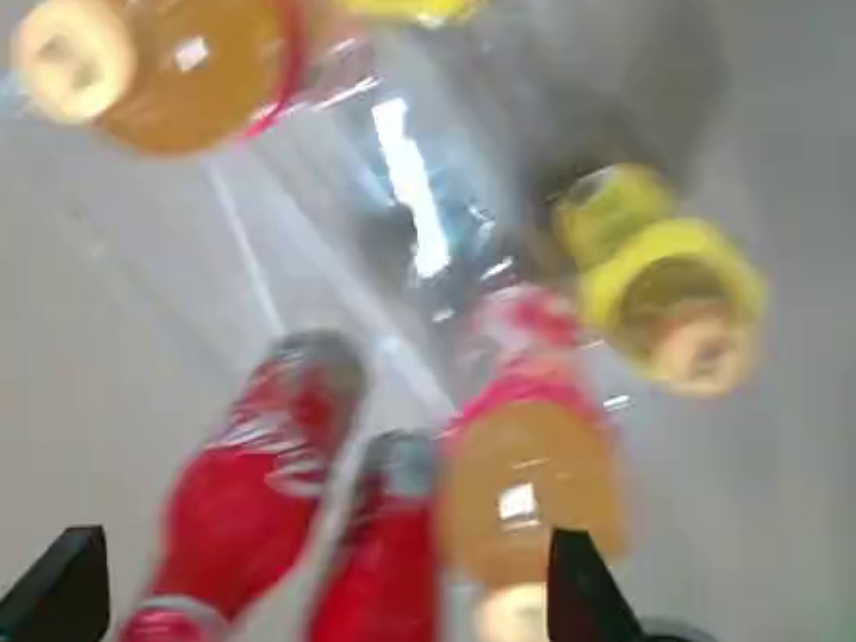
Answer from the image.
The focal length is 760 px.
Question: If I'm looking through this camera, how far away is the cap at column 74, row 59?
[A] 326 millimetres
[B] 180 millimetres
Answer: B

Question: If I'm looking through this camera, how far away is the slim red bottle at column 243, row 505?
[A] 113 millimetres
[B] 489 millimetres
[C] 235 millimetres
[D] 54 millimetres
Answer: C

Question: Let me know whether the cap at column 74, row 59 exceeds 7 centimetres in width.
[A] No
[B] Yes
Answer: A

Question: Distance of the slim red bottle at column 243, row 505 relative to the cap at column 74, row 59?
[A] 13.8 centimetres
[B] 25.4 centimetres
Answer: A

